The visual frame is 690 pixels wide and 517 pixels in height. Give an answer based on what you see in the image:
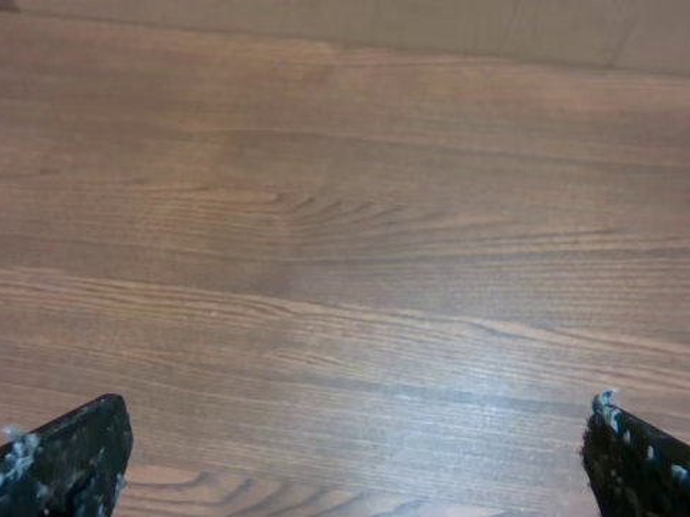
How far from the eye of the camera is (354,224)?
19.68 inches

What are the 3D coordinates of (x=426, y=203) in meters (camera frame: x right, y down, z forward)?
(0.090, -0.061, 0.511)

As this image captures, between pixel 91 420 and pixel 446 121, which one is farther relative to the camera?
pixel 446 121

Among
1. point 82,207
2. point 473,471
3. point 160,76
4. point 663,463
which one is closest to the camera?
point 663,463

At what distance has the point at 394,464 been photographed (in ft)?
1.289

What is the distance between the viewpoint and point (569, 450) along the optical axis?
1.290ft

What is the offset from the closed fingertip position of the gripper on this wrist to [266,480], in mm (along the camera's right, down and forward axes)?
(-68, 151, 295)

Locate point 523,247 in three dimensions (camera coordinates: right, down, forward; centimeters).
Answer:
(18.9, -1.1, 48.4)

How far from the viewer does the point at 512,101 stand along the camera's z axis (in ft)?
1.901

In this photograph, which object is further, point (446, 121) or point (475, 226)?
point (446, 121)

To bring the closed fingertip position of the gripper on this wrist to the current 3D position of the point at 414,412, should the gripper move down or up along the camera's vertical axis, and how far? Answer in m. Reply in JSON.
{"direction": "down", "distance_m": 0.103}

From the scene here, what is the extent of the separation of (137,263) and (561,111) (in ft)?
1.722

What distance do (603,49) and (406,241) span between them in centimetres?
38.2

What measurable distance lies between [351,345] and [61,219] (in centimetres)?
34.1

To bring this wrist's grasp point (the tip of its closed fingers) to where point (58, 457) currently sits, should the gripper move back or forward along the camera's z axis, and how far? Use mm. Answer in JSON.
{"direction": "back", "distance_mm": 20}

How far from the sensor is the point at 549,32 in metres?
0.577

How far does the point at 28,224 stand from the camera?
1.662ft

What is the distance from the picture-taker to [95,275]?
0.478m

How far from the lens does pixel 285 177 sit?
0.530 metres

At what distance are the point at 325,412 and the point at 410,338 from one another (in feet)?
0.341

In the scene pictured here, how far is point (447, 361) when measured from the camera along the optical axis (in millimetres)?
431

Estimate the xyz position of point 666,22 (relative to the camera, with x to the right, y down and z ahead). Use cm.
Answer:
(38.8, -28.6, 54.3)

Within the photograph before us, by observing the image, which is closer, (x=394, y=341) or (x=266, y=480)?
(x=266, y=480)

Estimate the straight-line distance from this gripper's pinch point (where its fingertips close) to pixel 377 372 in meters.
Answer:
0.342

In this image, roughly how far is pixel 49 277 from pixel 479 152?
480 mm

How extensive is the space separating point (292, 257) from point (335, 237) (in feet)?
0.164

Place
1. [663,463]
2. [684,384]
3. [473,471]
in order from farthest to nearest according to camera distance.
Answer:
[684,384]
[473,471]
[663,463]
